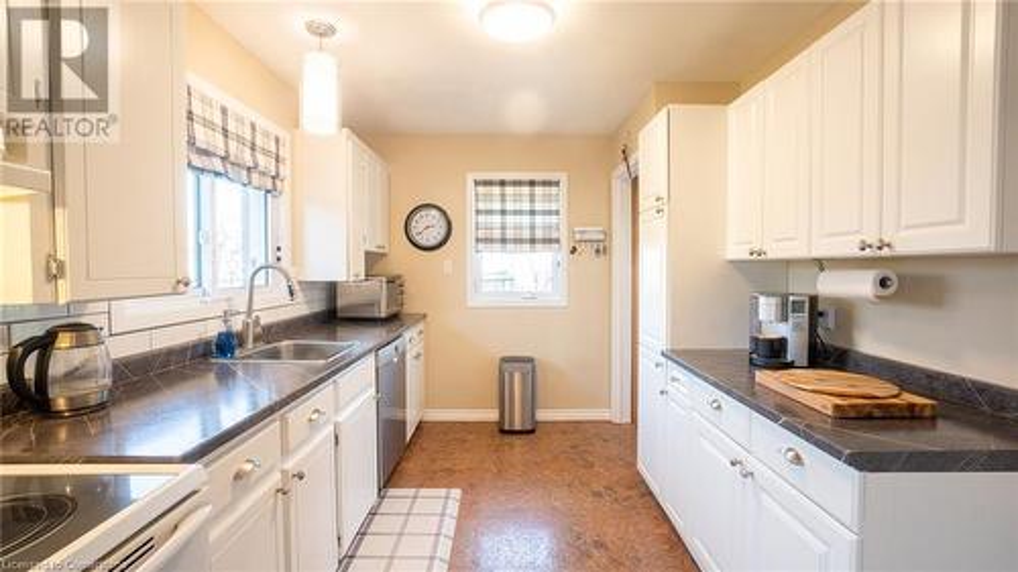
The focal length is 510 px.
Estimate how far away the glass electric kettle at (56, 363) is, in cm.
134.6
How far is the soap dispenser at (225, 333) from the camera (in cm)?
225.2
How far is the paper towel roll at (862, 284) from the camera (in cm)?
177.5
